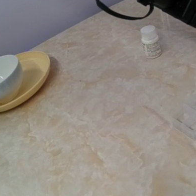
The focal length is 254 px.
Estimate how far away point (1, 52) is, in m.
0.661
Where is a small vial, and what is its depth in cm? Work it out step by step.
Location: (150, 41)
Opposite edges: (146, 26), (155, 57)
Span in pixels = √((155 − 146)² + (57 − 26)²) = 32 px
Physical span ≈ 6.3 cm
Distance from the camera = focal length × physical span / span in pixels = 254 × 6.3 / 32 = 50.0 cm
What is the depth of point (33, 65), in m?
0.569
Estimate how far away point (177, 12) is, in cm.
32.6
